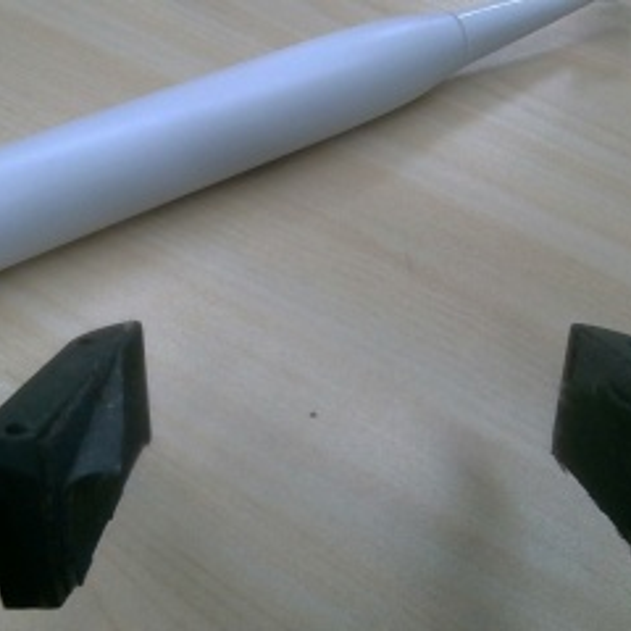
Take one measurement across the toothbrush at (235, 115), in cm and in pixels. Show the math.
Actual size ≈ 2.4 cm
Edge pixels: (220, 72), (253, 167)
Size in pixels = √((253 - 220)² + (167 - 72)²) = 101 px
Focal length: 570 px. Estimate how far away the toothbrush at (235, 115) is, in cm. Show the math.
Depth = focal length × actual size / size in pixels = 570 × 2.4 / 101 = 13.5 cm
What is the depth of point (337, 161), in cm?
15.8
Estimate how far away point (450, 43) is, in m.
0.157
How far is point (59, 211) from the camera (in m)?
0.132
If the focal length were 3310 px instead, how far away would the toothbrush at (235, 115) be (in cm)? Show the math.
Depth = focal length × actual size / size in pixels = 3310 × 2.4 / 101 = 78.7 cm
